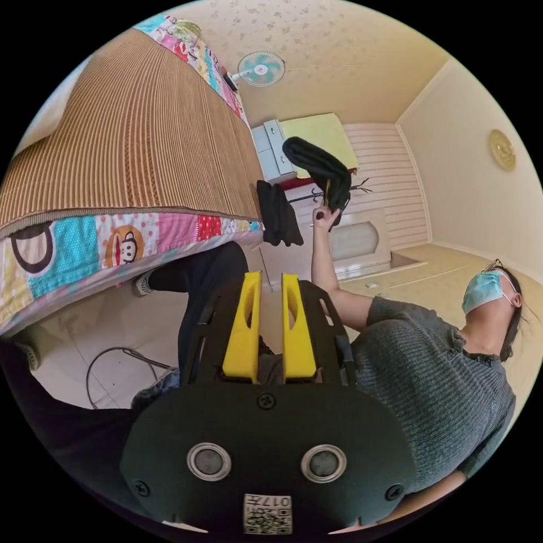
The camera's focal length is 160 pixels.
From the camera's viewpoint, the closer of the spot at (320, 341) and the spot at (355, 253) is the spot at (320, 341).
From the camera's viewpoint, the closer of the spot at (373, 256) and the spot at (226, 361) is the spot at (226, 361).
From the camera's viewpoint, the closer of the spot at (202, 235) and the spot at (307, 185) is the spot at (202, 235).
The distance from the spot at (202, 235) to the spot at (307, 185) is 199.3 centimetres.
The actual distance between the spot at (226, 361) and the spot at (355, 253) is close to 234.1 centimetres.
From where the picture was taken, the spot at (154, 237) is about 21.7 centimetres away.
